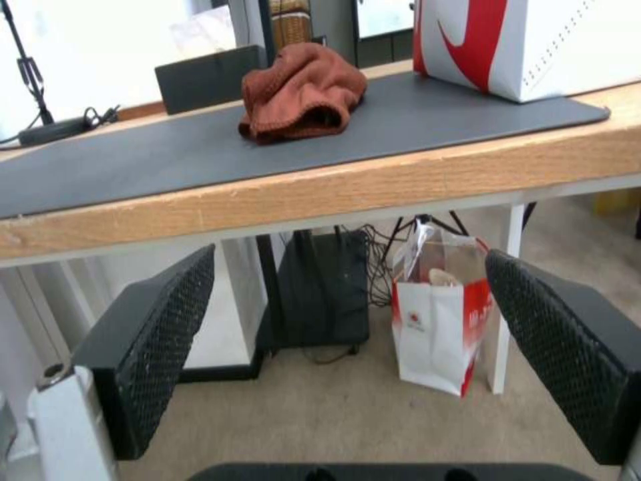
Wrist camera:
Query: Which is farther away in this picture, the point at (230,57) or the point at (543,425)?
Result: the point at (543,425)
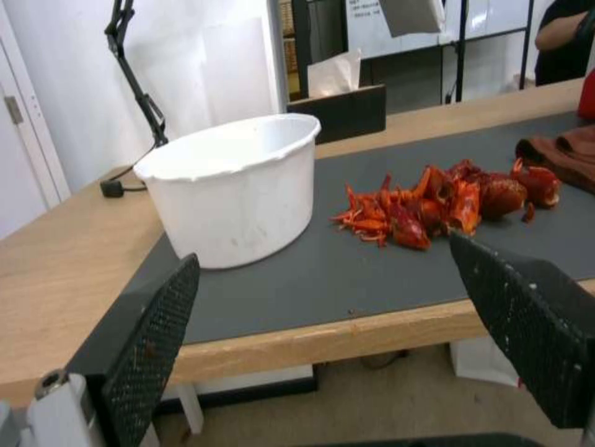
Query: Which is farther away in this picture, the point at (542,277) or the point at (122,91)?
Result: the point at (122,91)
